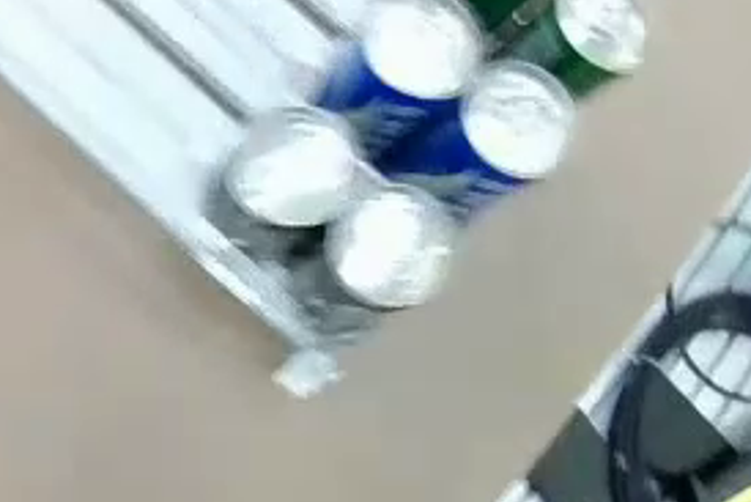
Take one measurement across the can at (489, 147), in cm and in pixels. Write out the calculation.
Actual span ≈ 4.1 cm
Edges: (459, 110), (522, 186)
Span in the image = √((522 - 459)² + (186 - 110)²) = 99 px
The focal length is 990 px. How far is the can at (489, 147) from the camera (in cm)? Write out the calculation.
Depth = focal length × actual span / span in the image = 990 × 4.1 / 99 = 41.0 cm
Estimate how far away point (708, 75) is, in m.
0.579
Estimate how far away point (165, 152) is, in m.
0.511
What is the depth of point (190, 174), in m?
0.511
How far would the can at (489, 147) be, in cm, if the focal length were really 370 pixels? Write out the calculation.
Depth = focal length × actual span / span in the image = 370 × 4.1 / 99 = 15.3 cm
